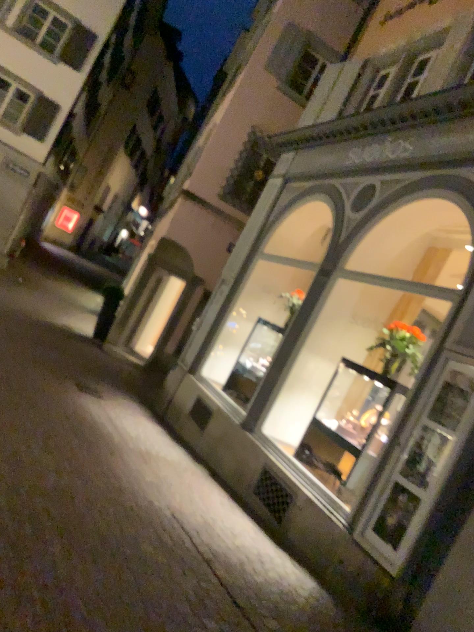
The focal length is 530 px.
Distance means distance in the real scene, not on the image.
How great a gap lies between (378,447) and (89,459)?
245 cm

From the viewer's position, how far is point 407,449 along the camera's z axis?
13.0ft

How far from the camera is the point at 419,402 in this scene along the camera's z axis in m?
4.06

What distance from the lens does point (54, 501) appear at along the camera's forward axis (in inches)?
131

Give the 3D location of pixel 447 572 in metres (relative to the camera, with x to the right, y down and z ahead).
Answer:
(1.36, 1.70, 3.42)

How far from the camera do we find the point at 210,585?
3.18 metres

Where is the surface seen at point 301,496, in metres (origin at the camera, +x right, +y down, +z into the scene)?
(0.58, 1.66, 4.73)

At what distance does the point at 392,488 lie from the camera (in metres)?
3.96

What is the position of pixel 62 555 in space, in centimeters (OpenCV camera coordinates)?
(-89, 125, 270)

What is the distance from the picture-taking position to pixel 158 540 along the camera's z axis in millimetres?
3469

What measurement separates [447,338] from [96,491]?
285cm

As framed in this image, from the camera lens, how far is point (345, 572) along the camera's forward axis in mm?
3877

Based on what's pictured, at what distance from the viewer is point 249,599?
3.20 m

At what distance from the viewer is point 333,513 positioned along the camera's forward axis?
171 inches
